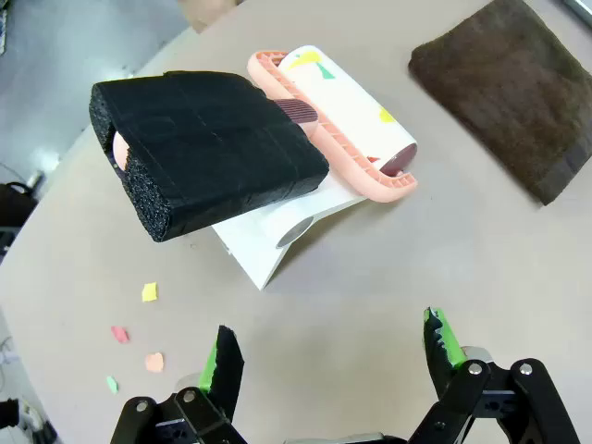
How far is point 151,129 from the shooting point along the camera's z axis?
0.105 m

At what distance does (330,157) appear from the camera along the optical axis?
0.173m

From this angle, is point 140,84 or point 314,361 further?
point 314,361

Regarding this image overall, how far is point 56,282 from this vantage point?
0.933ft

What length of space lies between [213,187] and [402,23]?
0.855 ft

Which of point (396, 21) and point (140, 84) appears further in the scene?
point (396, 21)

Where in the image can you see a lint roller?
(356, 115)

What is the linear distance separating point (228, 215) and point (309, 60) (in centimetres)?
13.3

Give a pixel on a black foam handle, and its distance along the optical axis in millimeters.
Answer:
(208,149), 114 millimeters

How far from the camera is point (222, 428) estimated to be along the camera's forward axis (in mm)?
77

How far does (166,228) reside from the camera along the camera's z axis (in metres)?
0.098

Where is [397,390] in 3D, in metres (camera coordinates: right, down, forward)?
(0.069, 0.111, 0.221)

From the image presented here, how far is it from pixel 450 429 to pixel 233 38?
13.20 inches

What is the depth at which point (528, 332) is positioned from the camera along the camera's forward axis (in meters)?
0.208

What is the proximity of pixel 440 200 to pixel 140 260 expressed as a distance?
0.821 feet

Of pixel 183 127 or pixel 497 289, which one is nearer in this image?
pixel 183 127

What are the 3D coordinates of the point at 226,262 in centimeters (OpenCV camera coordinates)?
(-6.0, 1.8, 25.3)

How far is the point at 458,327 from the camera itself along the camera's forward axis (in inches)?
8.60

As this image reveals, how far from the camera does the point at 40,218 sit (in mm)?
298
